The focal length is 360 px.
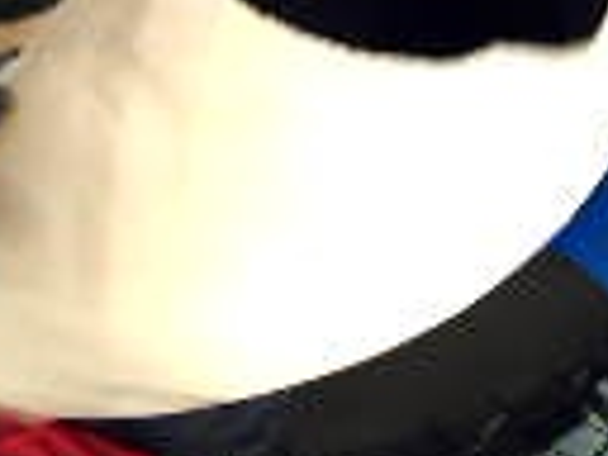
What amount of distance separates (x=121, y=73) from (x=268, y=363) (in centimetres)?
13.9

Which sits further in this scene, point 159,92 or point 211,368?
point 211,368

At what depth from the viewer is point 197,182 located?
4.95 inches

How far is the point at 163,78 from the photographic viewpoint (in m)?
0.107

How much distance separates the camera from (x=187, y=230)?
0.433ft

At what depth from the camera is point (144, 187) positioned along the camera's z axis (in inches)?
4.78

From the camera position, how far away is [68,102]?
0.101 m

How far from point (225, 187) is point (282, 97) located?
0.039 m

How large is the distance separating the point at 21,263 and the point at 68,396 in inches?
3.00

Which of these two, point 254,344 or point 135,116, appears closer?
point 135,116

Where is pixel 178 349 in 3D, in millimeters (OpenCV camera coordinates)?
(-53, 55, 153)

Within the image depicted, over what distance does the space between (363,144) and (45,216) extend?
0.125 m

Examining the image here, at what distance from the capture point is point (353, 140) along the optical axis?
0.446ft

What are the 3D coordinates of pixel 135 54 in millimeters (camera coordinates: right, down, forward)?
(-57, -56, 101)

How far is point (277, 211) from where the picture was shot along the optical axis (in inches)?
5.46

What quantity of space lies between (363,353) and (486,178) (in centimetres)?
10.3

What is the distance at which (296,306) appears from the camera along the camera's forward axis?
15.8 cm

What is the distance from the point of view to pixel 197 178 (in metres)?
0.125

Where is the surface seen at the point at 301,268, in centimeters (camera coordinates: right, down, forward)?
(-0.1, 1.7, 15.1)

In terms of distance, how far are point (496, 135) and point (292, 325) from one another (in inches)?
5.07

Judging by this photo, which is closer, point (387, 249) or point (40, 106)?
point (40, 106)
